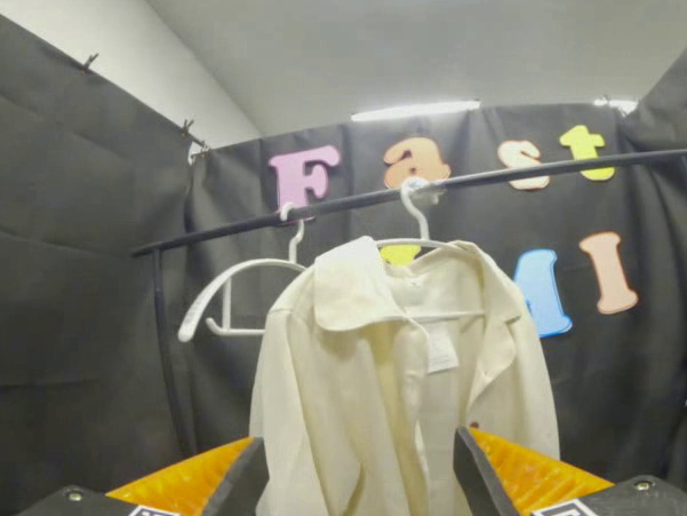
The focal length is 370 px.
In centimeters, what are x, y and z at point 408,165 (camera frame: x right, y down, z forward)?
(23.7, -38.4, 128.1)

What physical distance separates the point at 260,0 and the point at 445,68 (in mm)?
1351

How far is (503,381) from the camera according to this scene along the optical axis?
457mm

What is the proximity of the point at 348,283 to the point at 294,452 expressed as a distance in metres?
0.21

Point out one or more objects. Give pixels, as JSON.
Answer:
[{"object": "white hanger", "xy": [424, 239]}]

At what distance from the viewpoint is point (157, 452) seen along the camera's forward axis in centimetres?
90.3

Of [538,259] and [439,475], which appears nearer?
[439,475]

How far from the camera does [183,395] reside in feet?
3.58

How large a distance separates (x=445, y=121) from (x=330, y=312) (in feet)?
3.93

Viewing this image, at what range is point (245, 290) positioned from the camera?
4.070 ft

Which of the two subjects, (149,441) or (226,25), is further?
(226,25)

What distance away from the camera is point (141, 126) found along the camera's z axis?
3.942 feet

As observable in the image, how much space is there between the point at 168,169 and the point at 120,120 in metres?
0.32

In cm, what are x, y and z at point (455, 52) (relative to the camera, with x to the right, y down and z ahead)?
(74.0, -156.7, 200.8)

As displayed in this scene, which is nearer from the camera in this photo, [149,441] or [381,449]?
[381,449]

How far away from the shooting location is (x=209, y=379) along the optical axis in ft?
3.79

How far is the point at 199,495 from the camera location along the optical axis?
0.302ft

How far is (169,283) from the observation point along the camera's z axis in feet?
3.82
